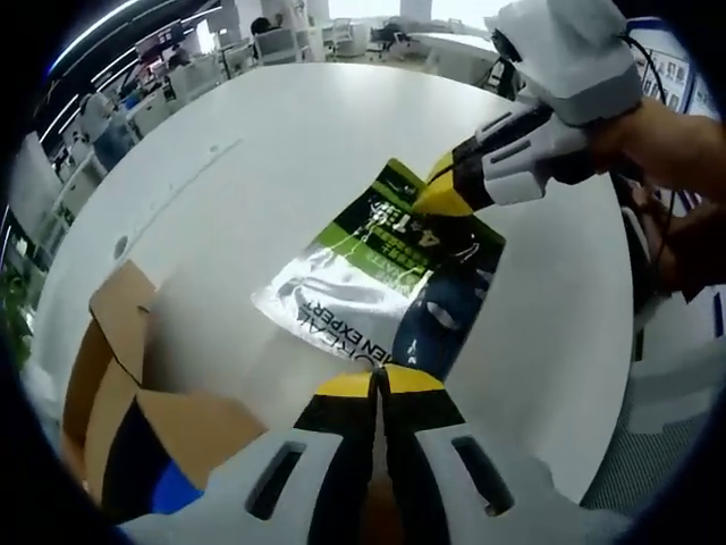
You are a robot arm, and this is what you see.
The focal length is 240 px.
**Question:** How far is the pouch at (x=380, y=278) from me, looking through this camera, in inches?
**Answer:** 6.1

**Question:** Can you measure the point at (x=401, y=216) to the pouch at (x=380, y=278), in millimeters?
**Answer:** 52

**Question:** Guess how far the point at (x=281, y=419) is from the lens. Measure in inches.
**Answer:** 4.8

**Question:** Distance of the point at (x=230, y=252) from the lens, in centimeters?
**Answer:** 18.6

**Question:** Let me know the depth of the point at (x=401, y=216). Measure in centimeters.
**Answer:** 17.7

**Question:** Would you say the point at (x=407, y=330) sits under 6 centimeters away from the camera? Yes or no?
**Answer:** no

